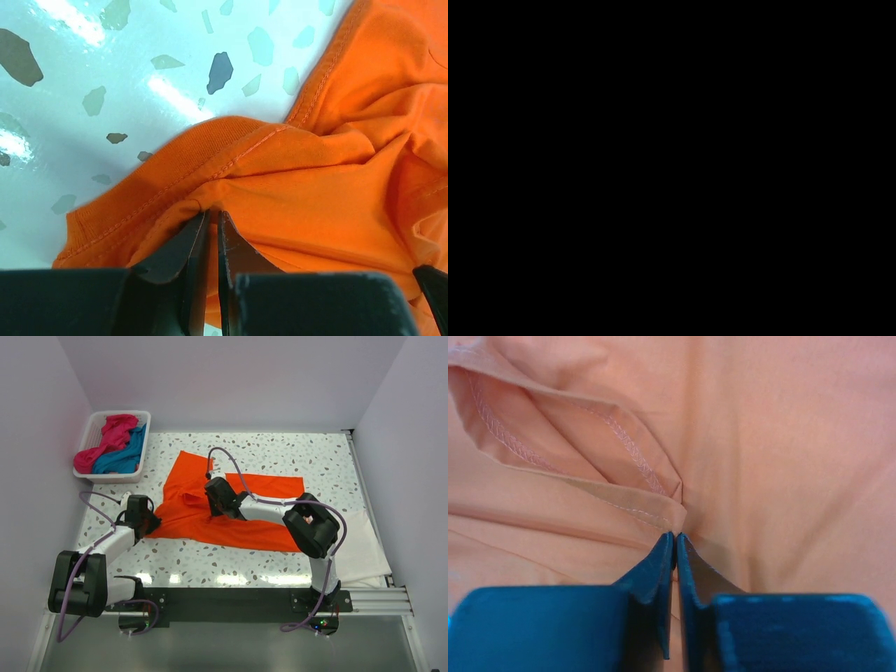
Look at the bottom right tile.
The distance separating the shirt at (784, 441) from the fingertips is 8.0 cm.
